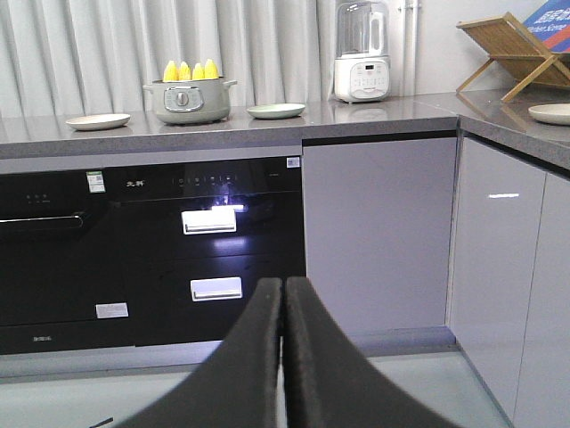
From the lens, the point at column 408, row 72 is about 1.84 m away.
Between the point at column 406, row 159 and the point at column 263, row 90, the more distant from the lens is the point at column 263, row 90.
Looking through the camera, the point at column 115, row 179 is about 1.31 m away.
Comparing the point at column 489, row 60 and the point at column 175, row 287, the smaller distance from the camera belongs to the point at column 175, row 287.
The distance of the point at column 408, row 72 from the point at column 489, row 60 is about 0.31 m.
